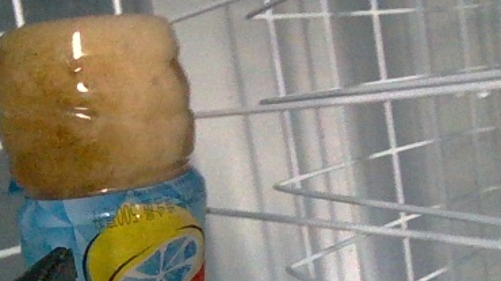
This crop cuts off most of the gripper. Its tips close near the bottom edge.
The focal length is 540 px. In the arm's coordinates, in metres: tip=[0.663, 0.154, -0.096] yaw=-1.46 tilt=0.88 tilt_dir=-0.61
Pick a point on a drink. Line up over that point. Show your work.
Drink: at (119, 265)
Where the gripper would land: (136, 244)
Gap right in the picture ≈ -0.004 m
Gap up in the picture ≈ -0.006 m
Picture right, in the arm's axes = (cos(yaw), sin(yaw)) = (cos(-1.46), sin(-1.46)) = (0.111, -0.994)
Picture up, in the arm's axes = (-sin(yaw), cos(yaw)) = (0.994, 0.111)
Move = gap right × picture right + gap up × picture up = -0.004 × (0.111, -0.994) + (-0.006) × (0.994, 0.111) = (-0.006, 0.003) m
Target = tip + move = (0.663, 0.154) + (-0.006, 0.003) = (0.657, 0.157) m
Distance to move = √((-0.006)² + 0.003²) = 0.007 m
Already lined up (within 0.02 m)? 0.007 < 0.02, so yes
